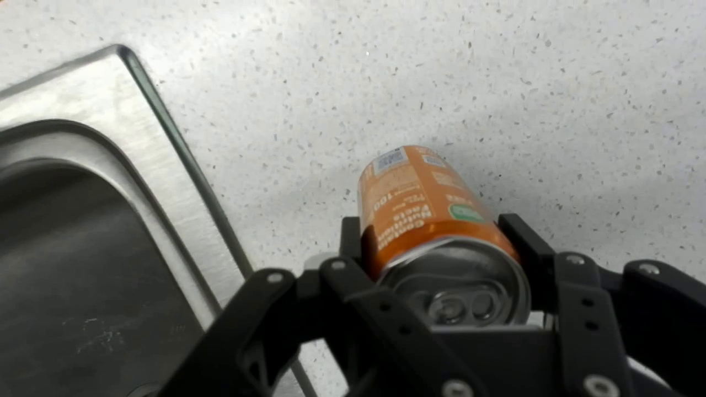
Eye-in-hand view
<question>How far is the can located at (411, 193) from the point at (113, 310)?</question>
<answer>38.2 centimetres.</answer>
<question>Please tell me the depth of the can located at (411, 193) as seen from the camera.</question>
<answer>15.3 centimetres.</answer>
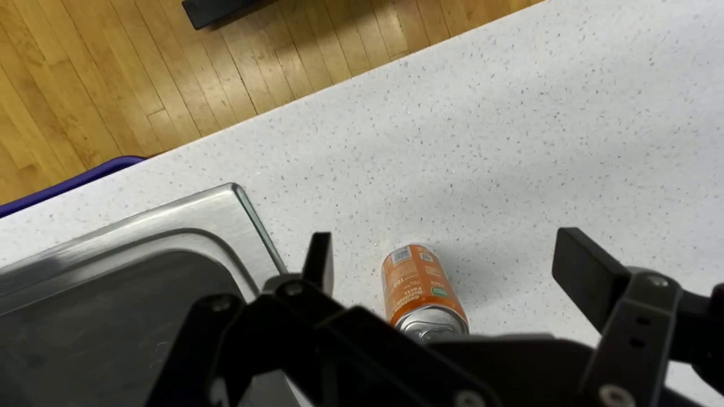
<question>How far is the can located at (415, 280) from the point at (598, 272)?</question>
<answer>18.6 centimetres.</answer>
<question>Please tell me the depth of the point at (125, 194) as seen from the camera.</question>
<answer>35.4 centimetres.</answer>
